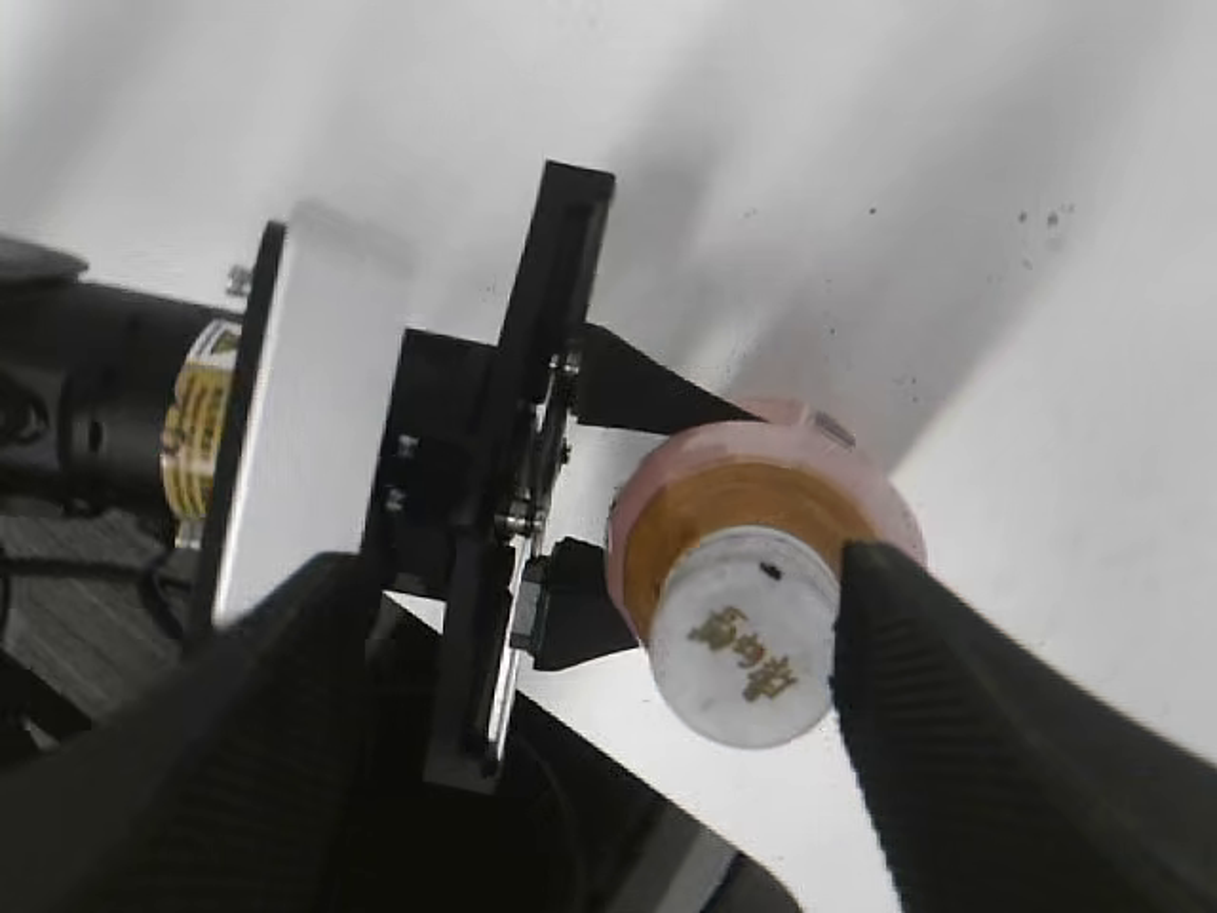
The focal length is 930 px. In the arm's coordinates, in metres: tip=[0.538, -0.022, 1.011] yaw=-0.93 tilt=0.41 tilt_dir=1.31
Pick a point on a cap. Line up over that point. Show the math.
Cap: pixel (746, 645)
Going straight down, the gripper lands at: (670, 533)
Offset right in the image: about 0.016 m
Offset up in the image: about -0.008 m
Image right, in the arm's axes = (cos(yaw), sin(yaw)) = (cos(-0.93), sin(-0.93)) = (0.598, -0.802)
Image up, in the arm's axes = (-sin(yaw), cos(yaw)) = (0.802, 0.598)
Move = offset right * image right + offset up * image up = 0.016 * (0.598, -0.802) + (-0.008) * (0.802, 0.598) = (0.003, -0.018) m
Target = tip + move = (0.538, -0.022) + (0.003, -0.018) = (0.541, -0.040) m
Length of the move = sqrt(0.003^2 + (-0.018)^2) = 0.018 m
Lined up before moving (within 0.02 m)? 0.018 < 0.02, so yes
